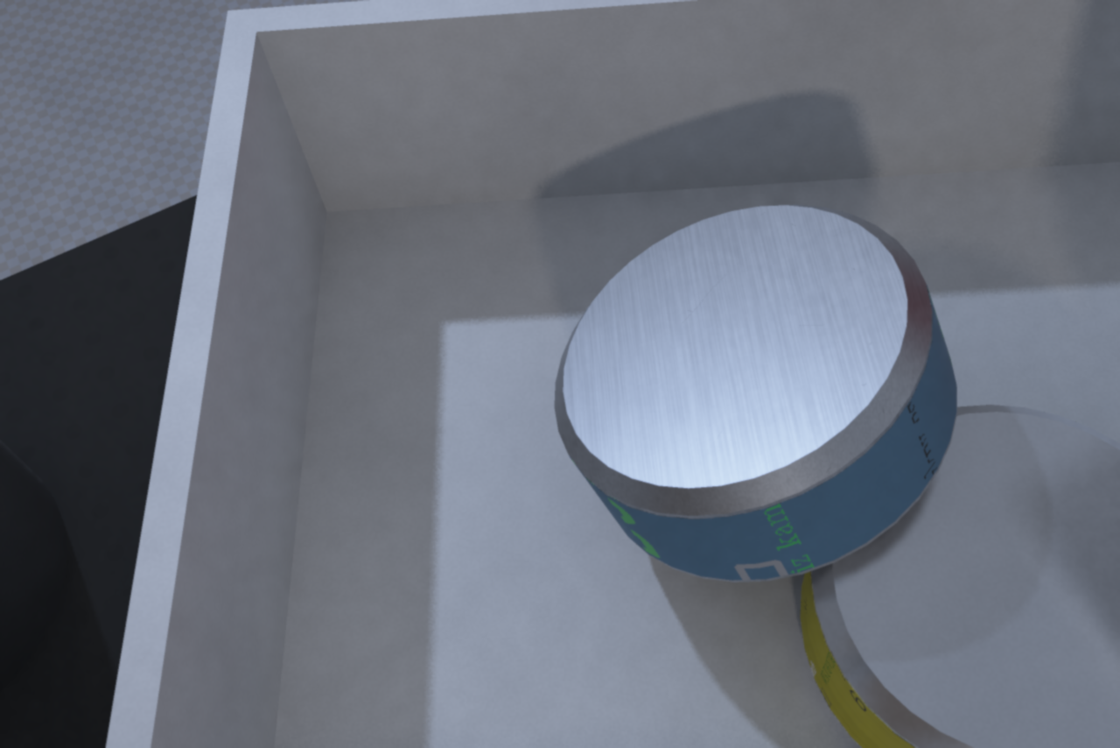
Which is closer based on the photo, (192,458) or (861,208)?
(192,458)

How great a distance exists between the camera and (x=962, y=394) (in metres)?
0.319

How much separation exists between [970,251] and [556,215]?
0.382 ft

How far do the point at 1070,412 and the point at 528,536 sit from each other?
0.463 ft

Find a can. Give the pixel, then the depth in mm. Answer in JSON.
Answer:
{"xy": [759, 392], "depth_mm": 252}

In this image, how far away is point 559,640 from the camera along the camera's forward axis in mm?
295

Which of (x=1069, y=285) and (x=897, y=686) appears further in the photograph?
(x=1069, y=285)

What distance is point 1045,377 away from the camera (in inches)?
12.60

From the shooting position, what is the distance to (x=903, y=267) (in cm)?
25.8

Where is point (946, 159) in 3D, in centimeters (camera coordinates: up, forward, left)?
(6.1, 35.0, -10.9)

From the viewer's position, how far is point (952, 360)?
0.325 meters

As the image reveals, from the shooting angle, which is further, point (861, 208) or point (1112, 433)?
point (861, 208)

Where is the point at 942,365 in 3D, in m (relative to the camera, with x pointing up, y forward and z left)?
(0.002, 0.256, -0.079)

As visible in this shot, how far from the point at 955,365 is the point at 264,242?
0.589ft

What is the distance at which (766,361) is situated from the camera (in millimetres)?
257

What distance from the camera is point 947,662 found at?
25.0cm

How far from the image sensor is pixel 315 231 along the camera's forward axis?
35.2cm

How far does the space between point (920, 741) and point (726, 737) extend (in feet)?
0.162
